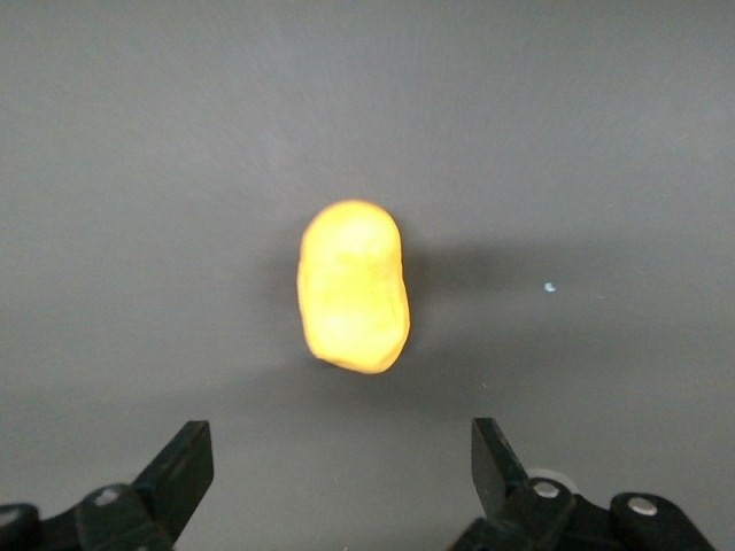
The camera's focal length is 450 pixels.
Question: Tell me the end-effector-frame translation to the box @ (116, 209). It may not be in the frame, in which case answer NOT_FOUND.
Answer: NOT_FOUND

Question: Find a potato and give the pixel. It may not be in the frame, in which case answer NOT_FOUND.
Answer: (354, 289)

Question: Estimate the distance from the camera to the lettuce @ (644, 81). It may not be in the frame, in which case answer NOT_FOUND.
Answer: NOT_FOUND

